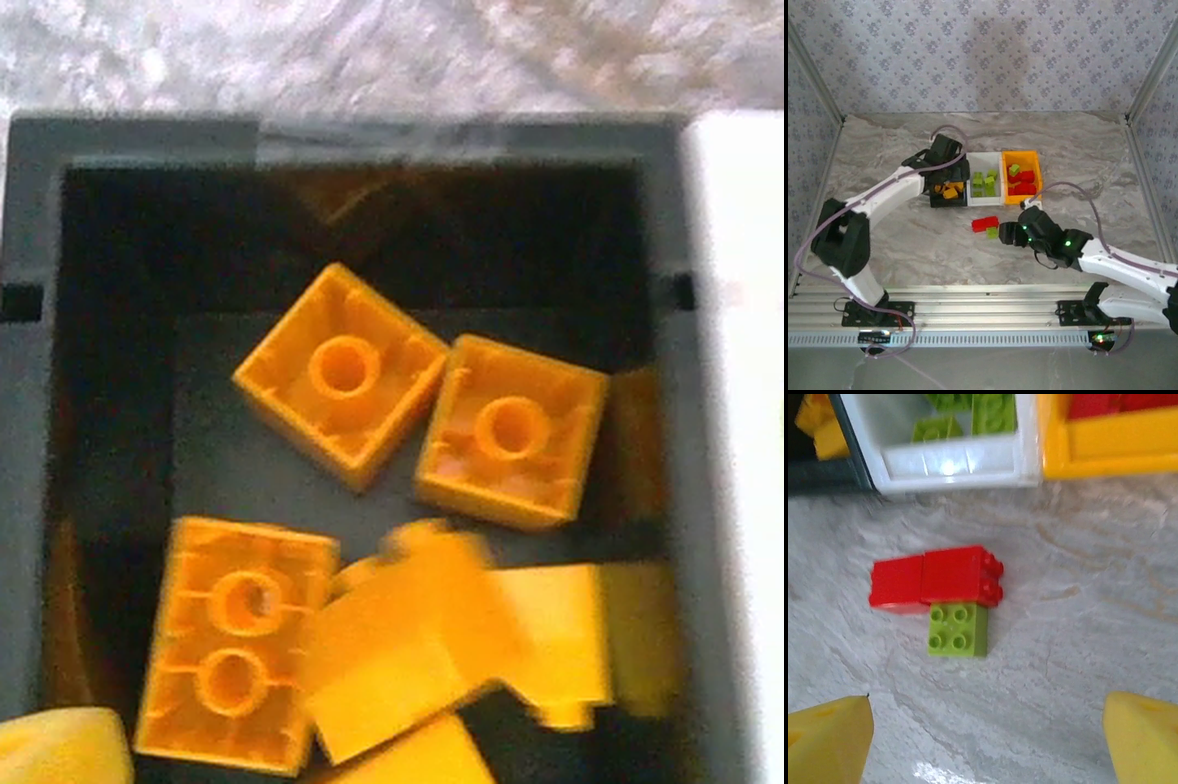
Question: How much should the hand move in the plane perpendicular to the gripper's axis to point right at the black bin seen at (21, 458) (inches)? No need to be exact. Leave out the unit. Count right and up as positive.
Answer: [-3, 0]

